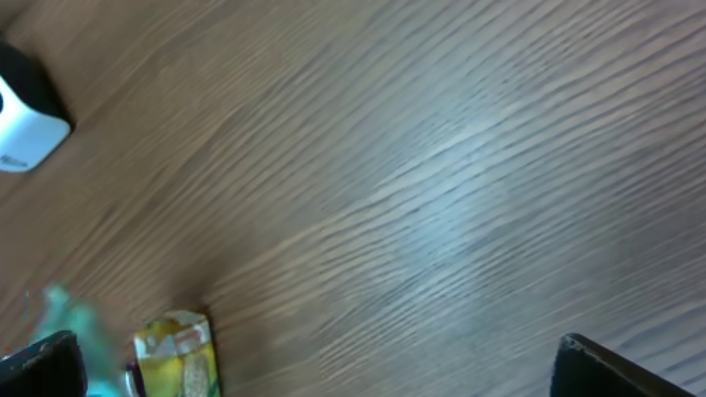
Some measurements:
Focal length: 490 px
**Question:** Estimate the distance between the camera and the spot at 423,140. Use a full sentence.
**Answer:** The distance between the lens and the spot at 423,140 is 0.377 metres.

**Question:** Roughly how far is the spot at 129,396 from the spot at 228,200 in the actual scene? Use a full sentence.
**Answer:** A string stretched from the spot at 129,396 to the spot at 228,200 would measure 0.199 metres.

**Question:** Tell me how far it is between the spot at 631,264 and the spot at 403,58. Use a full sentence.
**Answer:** As the crow flies, the spot at 631,264 to the spot at 403,58 is 0.212 metres.

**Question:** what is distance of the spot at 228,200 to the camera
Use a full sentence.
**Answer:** Judging by eye, the spot at 228,200 is 0.430 metres from the camera.

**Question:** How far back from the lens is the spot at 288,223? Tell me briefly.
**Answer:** The depth at the spot at 288,223 is 0.412 metres.

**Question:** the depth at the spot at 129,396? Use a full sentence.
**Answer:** From the viewpoint of this photo, the spot at 129,396 is 0.434 metres away.

